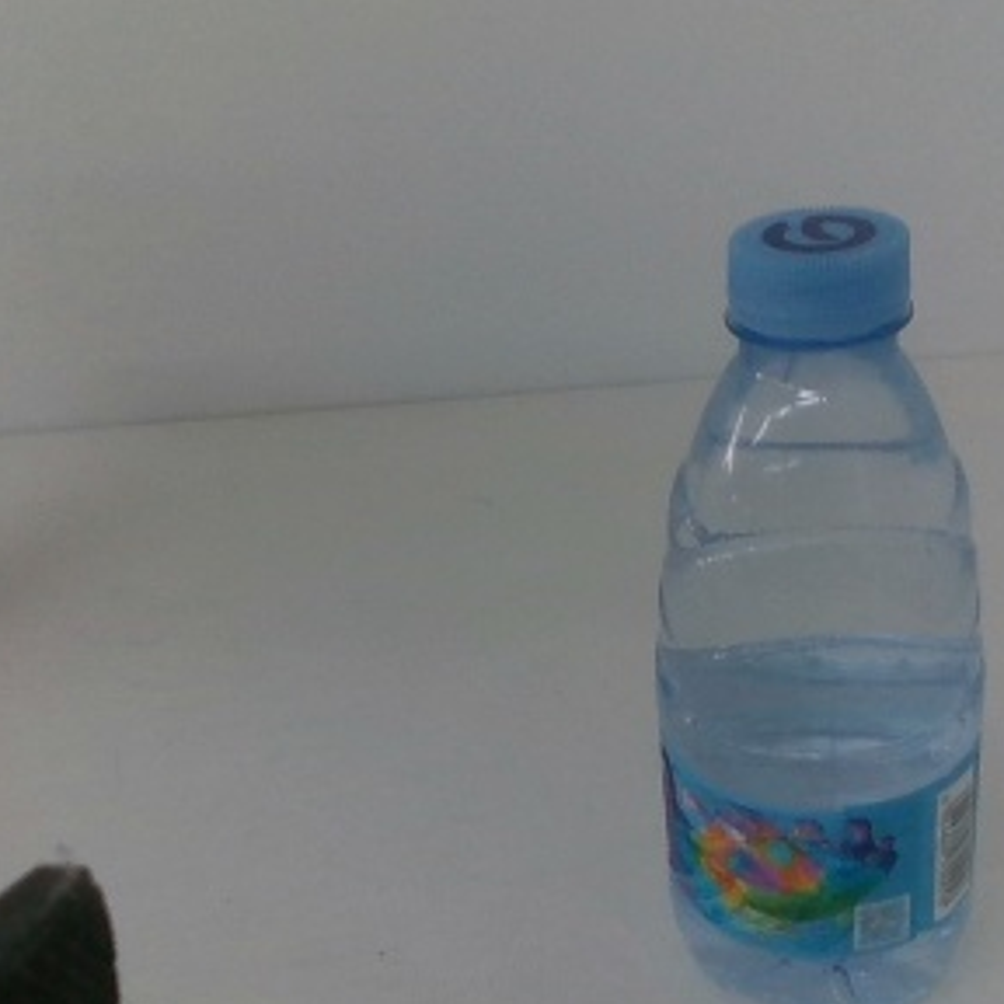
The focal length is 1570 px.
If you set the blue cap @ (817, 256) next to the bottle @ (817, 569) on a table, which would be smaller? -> the blue cap
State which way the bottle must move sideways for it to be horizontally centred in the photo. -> left
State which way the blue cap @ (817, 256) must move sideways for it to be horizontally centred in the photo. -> left
